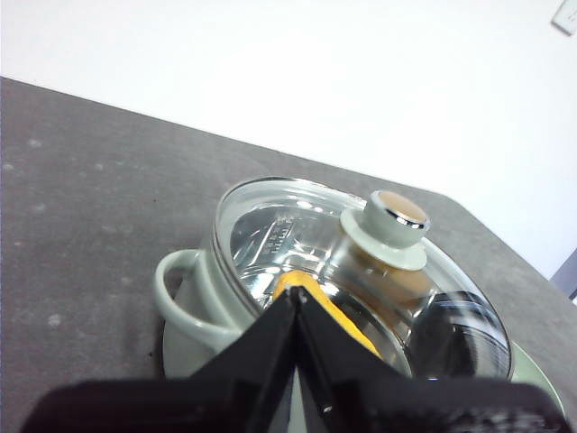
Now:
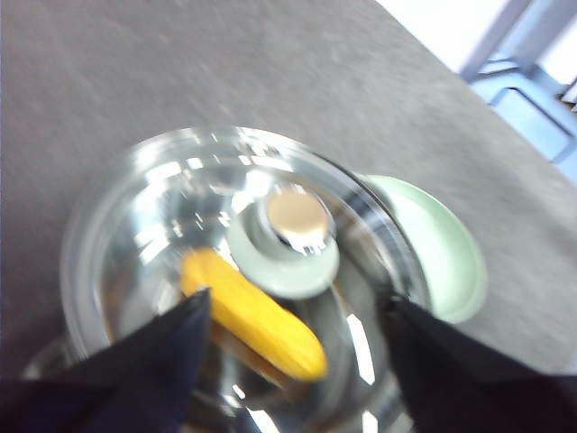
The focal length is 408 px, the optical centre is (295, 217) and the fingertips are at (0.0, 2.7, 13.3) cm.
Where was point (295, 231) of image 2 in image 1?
[400, 212]
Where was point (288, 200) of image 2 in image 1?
[395, 199]
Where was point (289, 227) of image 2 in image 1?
[396, 209]
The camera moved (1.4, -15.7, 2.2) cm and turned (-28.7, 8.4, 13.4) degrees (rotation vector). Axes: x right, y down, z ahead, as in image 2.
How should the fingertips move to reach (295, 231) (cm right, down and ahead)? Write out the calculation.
In image 1: (400, 212)
Lens distortion: small
Corrected for the turn = (400, 212) rotated by (28.7, -8.4, -13.4) degrees = (318, -30)
Parallax in y = -30 − 231 = -261 px
Pixels from centre = -30 − 217 = -247 px
Depth = (focal length × move down − pixels from centre × move ahead) / parallax = (408 × (-15.7) − (-247) × 2.2) / (-261) = (-6405.6 − (-543.4)) / (-261) = -5862.2 / (-261) = 22.5 cm
Right of the camera = (x − centre x) × depth / focal length = (295 − 295) × 22.5 / 408 = 0.0 cm
Down from the camera = (y − centre y) × depth / focal length = (231 − 217) × 22.5 / 408 = 0.8 cm
Offset = (right, down, depth) − fingertips = (0.0, 0.8, 22.5) − (0.0, 2.7, 13.3) = (0.0, -1.9, 9.2) cm
Between the fingers? no
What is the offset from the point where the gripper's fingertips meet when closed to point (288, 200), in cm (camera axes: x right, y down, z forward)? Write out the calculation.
In image 1: (395, 199)
Lens distortion: small
Corrected for the turn = (395, 199) rotated by (28.7, -8.4, -13.4) degrees = (310, -46)
Parallax in y = -46 − 200 = -246 px
Pixels from centre = -46 − 217 = -263 px
Depth = (focal length × move down − pixels from centre × move ahead) / parallax = (408 × (-15.7) − (-263) × 2.2) / (-246) = (-6405.6 − (-578.6)) / (-246) = -5827 / (-246) = 23.7 cm
Right of the camera = (x − centre x) × depth / focal length = (288 − 295) × 23.7 / 408 = -0.4 cm
Down from the camera = (y − centre y) × depth / focal length = (200 − 217) × 23.7 / 408 = -1.0 cm
Offset = (right, down, depth) − fingertips = (-0.4, -1.0, 23.7) − (0.0, 2.7, 13.3) = (-0.4, -3.7, 10.4) cm
Between the fingers? no
